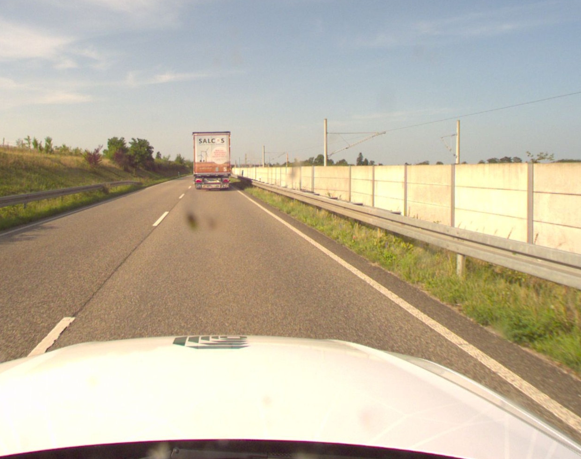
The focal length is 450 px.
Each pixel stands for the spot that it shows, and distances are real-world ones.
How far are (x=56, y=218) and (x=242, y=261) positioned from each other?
31.4ft

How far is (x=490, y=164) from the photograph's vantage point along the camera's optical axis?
2010 centimetres

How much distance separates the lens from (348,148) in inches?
1747

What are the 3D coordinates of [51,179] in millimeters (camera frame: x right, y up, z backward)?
(-16053, 3131, -27761)

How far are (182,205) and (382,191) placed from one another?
52.2ft

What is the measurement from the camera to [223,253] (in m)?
8.12

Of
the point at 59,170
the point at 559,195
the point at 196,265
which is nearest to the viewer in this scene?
the point at 196,265

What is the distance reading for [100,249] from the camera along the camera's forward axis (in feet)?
27.5

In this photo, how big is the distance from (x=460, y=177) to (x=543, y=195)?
5064 mm

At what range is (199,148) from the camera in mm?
29309

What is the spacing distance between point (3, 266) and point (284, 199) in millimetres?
13083

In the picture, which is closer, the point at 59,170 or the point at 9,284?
the point at 9,284

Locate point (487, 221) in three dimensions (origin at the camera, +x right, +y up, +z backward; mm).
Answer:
(7744, 478, -20540)

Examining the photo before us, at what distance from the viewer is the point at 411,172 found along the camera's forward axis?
88.5 feet

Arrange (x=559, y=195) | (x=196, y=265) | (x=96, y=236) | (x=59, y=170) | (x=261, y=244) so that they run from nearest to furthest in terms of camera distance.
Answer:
(x=196, y=265)
(x=261, y=244)
(x=96, y=236)
(x=559, y=195)
(x=59, y=170)

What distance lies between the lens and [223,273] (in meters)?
6.68

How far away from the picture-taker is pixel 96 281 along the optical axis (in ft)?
19.3

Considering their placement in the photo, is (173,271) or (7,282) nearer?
(7,282)

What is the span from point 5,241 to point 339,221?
25.8ft

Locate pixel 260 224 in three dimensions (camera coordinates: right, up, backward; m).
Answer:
(-0.92, 0.16, -12.66)

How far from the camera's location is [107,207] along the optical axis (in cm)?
1810

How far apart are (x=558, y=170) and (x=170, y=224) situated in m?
12.8

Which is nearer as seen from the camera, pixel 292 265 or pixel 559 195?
pixel 292 265
